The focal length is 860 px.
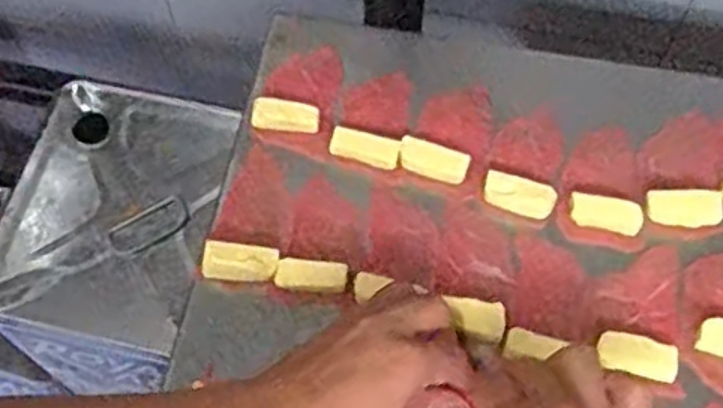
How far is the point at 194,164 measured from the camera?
2.617ft

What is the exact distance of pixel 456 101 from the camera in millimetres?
624

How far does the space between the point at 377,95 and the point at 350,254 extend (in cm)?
11.8

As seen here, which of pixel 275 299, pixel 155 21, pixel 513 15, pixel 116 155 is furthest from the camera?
pixel 155 21

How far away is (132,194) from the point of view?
78.5 cm

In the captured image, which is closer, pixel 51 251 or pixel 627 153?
pixel 627 153

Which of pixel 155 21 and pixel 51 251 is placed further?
pixel 155 21

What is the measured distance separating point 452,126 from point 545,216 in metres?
0.092

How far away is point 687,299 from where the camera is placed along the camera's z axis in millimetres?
554

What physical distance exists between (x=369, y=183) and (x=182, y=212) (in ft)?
0.847

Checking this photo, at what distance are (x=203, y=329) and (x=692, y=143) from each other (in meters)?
0.361

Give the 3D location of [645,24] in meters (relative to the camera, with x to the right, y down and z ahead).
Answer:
(0.313, -0.198, 0.949)

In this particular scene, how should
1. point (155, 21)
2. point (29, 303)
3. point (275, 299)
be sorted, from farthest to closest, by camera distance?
point (155, 21), point (29, 303), point (275, 299)

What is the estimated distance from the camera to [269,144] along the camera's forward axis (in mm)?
600

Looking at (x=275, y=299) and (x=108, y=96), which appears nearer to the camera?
(x=275, y=299)

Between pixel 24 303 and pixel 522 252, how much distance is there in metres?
0.428

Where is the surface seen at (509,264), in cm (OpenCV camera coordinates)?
(9.7, 4.0, 56.5)

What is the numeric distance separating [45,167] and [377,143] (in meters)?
0.357

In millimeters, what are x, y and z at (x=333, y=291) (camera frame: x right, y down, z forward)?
(-18, 56, 551)

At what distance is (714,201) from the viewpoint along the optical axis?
575 mm

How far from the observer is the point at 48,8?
1197mm

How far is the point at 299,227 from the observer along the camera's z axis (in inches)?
22.56

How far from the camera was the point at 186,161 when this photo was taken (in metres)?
0.800
